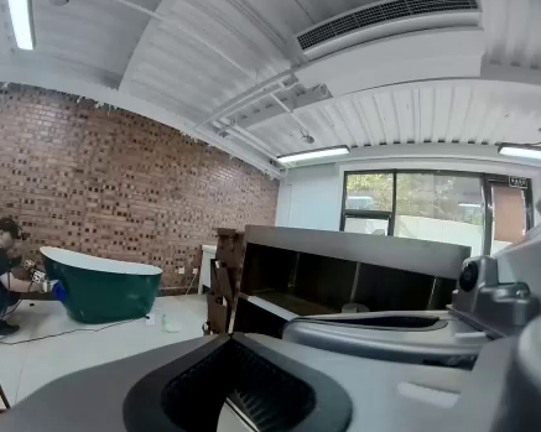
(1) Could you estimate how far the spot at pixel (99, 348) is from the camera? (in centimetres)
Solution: 81.7 cm
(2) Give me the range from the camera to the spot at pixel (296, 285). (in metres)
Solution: 1.097 m
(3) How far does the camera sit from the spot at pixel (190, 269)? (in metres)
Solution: 2.633 m
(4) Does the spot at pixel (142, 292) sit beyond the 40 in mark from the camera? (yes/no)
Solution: yes
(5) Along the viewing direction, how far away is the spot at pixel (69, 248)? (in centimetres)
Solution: 131.2 cm
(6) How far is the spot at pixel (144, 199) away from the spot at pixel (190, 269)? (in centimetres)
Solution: 127.1 cm
